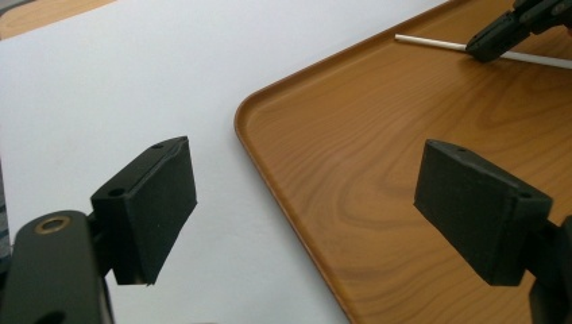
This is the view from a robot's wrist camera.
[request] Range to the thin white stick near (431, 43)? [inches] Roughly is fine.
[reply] About 11 in.
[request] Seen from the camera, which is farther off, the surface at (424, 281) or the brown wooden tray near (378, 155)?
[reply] The brown wooden tray near (378, 155), by depth.
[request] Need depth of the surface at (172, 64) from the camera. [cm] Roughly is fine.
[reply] The camera is 29 cm from the surface at (172, 64).
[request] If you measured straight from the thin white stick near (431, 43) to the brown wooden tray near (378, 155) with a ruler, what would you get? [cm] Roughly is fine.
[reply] They're about 14 cm apart.
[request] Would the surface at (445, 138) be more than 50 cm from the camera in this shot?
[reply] No.
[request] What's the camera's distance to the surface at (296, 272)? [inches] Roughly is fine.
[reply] Somewhere near 8 in.
